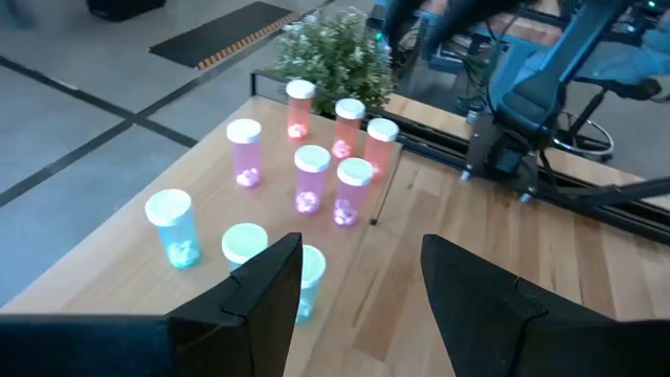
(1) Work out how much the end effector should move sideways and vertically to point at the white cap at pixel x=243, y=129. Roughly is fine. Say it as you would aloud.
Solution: left four inches / up zero inches
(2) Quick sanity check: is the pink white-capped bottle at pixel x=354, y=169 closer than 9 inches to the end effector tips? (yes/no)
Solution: yes
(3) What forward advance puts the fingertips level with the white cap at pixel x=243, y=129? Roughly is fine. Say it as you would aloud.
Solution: eight inches
